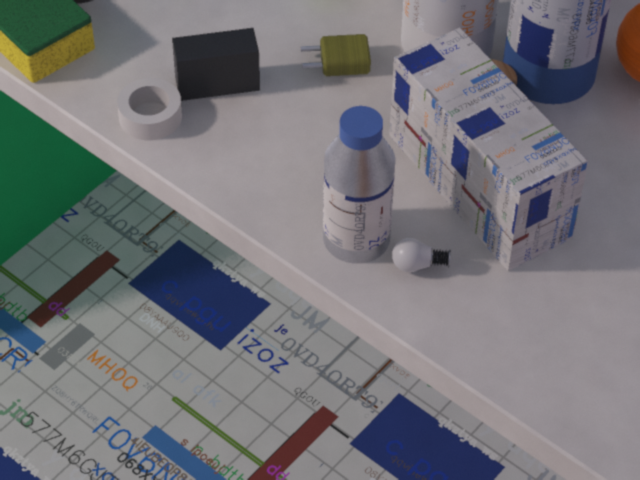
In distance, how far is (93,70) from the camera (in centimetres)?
135.8

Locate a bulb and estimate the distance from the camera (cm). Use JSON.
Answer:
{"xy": [418, 255], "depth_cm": 121.6}

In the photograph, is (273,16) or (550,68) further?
(273,16)

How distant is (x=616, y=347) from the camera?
3.914 ft

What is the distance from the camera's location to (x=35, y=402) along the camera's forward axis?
2209 mm

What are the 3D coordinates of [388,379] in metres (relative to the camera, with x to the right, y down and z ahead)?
(0.091, 0.186, 2.237)

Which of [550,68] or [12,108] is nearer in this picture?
[550,68]

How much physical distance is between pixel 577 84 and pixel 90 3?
1.348 feet

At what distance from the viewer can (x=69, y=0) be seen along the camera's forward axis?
135.6 centimetres

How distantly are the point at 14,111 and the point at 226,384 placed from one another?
45.4cm

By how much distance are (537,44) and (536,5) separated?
38mm

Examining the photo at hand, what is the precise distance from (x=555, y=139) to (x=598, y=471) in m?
0.238

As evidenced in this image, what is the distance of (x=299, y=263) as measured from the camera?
1237 millimetres

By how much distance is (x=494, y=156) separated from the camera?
118.7cm

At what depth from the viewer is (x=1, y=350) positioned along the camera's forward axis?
7.416 ft

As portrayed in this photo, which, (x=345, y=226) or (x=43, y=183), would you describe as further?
(x=43, y=183)

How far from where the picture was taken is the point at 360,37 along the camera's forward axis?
1357 millimetres

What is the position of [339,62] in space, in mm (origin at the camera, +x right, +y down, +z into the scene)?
(16, -142, 1342)
